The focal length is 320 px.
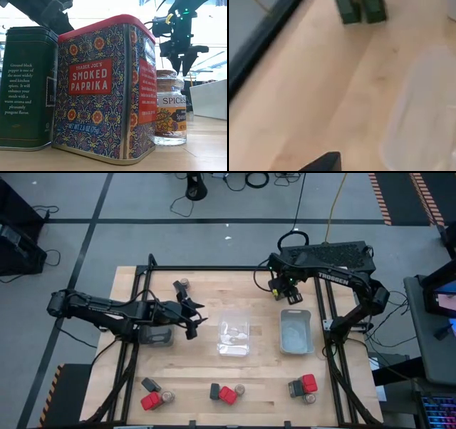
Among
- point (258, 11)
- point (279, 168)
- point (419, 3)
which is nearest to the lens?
point (279, 168)

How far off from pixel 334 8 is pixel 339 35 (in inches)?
2.94

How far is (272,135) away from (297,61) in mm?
127

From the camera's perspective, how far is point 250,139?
39.5cm

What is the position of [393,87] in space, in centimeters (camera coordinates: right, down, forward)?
(6.4, 0.3, 38.6)

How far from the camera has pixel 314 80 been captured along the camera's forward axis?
0.434 m

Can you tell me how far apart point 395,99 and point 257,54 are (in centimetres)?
23.3

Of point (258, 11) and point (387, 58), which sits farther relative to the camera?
point (258, 11)

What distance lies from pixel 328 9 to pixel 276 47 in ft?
0.356

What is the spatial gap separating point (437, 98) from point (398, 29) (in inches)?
5.60

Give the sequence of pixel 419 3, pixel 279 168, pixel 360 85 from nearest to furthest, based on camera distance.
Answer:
pixel 279 168
pixel 360 85
pixel 419 3

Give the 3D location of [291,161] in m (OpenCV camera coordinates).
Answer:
(-0.056, 0.085, 0.355)

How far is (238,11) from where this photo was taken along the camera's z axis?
2.440 metres

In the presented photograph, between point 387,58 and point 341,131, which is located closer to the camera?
point 341,131

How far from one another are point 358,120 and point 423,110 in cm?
7.5

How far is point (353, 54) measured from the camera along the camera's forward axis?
17.68 inches

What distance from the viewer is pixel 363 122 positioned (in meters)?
0.363

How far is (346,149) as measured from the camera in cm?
34.5

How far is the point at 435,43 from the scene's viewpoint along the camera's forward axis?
0.419 m

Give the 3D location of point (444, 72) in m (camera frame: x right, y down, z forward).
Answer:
(0.126, -0.016, 0.380)

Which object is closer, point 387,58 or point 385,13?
point 387,58

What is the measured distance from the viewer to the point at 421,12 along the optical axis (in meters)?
0.471

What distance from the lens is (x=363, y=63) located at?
43.2 centimetres
